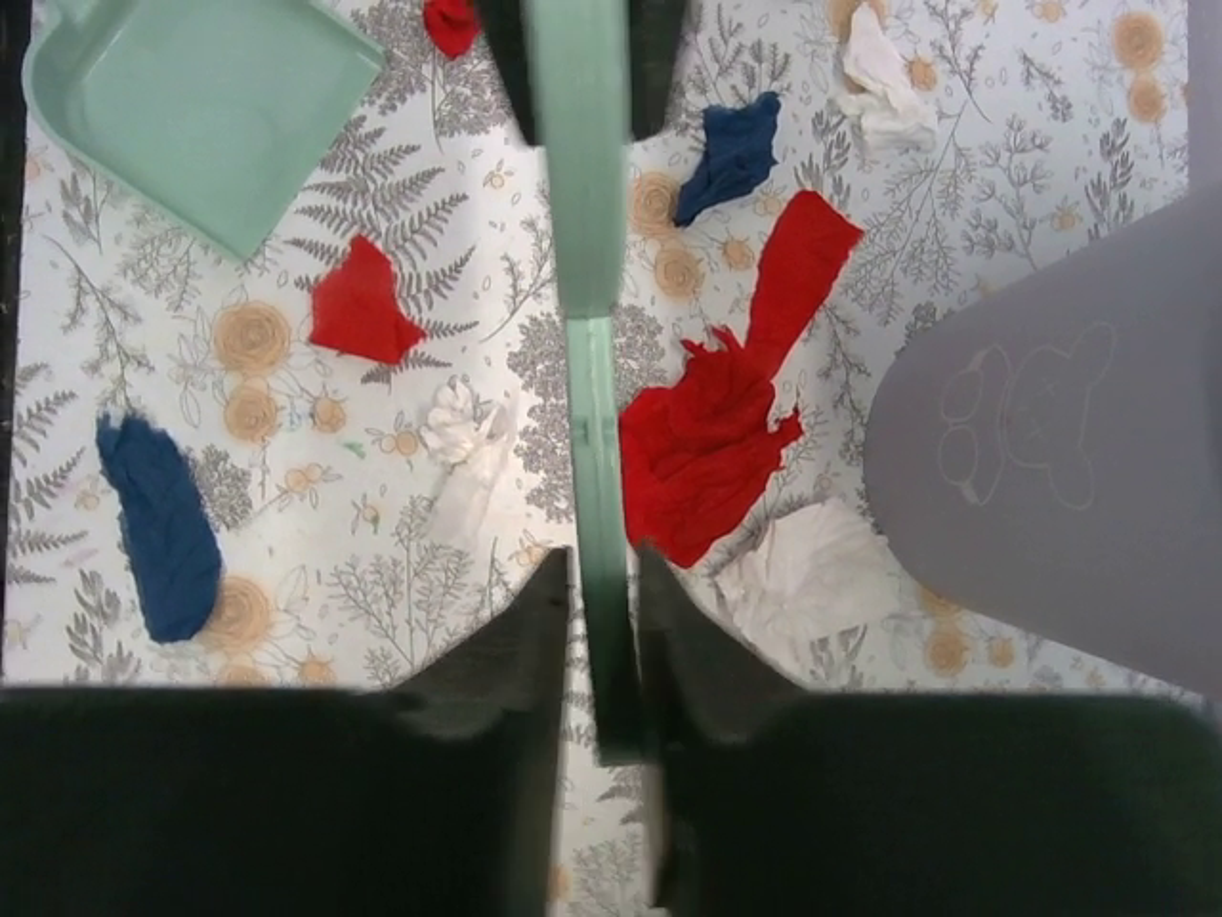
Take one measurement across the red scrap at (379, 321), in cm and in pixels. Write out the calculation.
Real span ≈ 5.7 cm
Opposite edges: (325, 279), (410, 346)
Span in the image = √((410 − 325)² + (346 − 279)²) = 108 px
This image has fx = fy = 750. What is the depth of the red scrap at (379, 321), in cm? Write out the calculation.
Distance = focal length × real span / span in the image = 750 × 5.7 / 108 = 39.6 cm
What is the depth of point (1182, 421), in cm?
22.3
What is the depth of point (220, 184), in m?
0.399
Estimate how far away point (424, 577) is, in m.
0.411
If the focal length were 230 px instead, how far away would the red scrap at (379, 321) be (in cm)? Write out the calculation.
Distance = focal length × real span / span in the image = 230 × 5.7 / 108 = 12.1 cm
